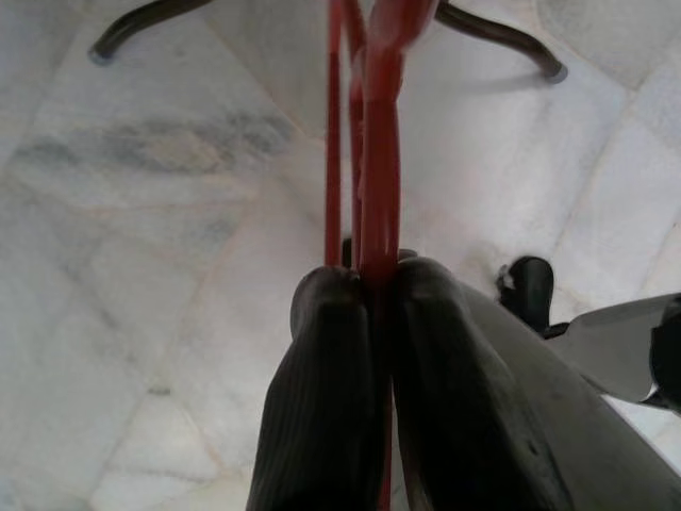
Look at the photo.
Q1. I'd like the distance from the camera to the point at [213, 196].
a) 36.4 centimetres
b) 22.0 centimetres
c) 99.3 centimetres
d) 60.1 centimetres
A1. d

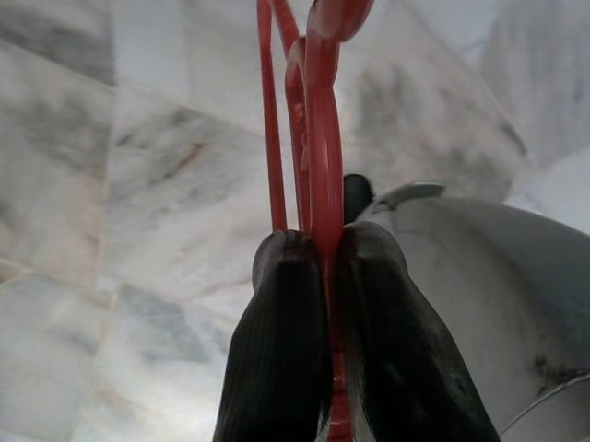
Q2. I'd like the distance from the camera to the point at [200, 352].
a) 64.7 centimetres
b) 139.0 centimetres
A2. a

